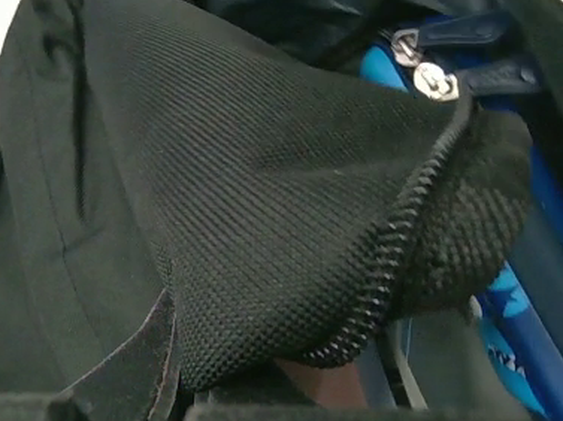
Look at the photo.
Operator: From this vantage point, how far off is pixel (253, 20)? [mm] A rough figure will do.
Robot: About 280 millimeters
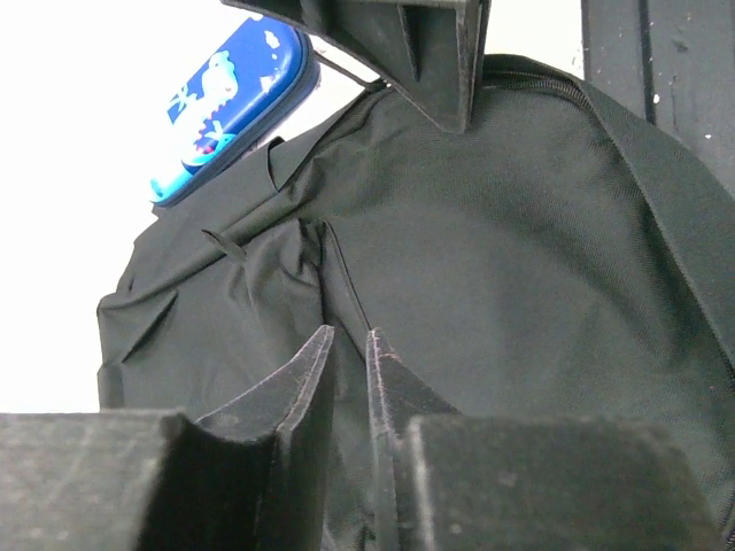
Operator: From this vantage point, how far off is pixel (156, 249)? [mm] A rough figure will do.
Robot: About 365 millimeters
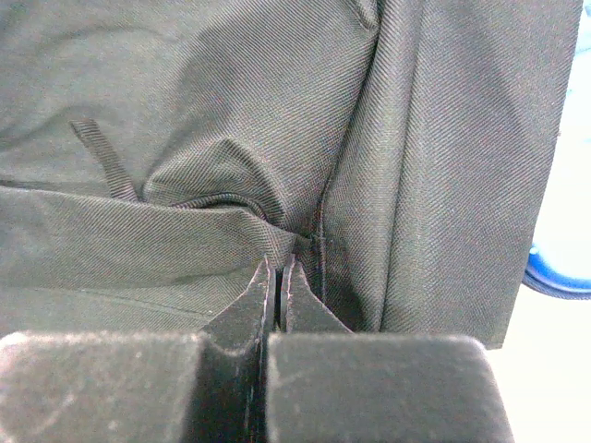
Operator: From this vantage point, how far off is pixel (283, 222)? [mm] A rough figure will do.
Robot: About 144 millimeters
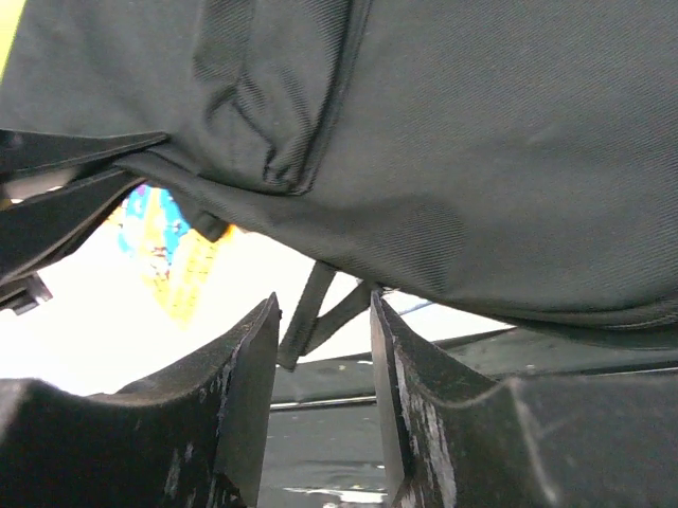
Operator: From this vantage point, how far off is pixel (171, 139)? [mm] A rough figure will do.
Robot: About 208 millimeters
